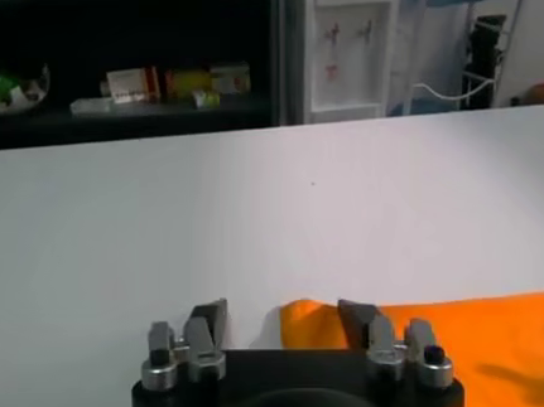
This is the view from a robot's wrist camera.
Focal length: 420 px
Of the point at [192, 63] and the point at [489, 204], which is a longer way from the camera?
point at [192, 63]
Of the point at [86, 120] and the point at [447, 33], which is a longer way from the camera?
point at [447, 33]
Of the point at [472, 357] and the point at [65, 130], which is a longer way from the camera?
point at [65, 130]
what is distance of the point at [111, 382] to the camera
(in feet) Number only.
0.6
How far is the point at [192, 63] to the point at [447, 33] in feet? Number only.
3.4
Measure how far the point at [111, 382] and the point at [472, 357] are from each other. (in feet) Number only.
0.6
